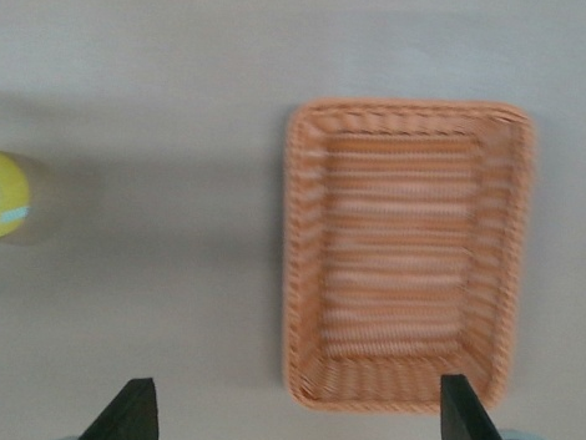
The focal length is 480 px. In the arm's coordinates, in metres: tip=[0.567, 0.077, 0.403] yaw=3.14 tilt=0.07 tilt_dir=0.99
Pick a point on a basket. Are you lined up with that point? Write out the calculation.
Basket: pixel (407, 191)
Where the gripper would land: (331, 202)
Error right in the picture ≈ 0.085 m
Error up in the picture ≈ 0.011 m
Picture right, in the arm's axes = (cos(yaw), sin(yaw)) = (cos(3.14), sin(3.14)) = (-1.000, 0.002)
Picture up, in the arm's axes = (-sin(yaw), cos(yaw)) = (-0.002, -1.000)
Move = error right · picture right + error up · picture up = 0.085 · (-1.000, 0.002) + 0.011 · (-0.002, -1.000) = (-0.085, -0.011) m
New position = tip + move = (0.567, 0.077) + (-0.085, -0.011) = (0.482, 0.066) m
Length of the move = √((-0.085)² + (-0.011)²) = 0.086 m
Lined up (within 0.02 m)? 0.086 ≥ 0.02, so no
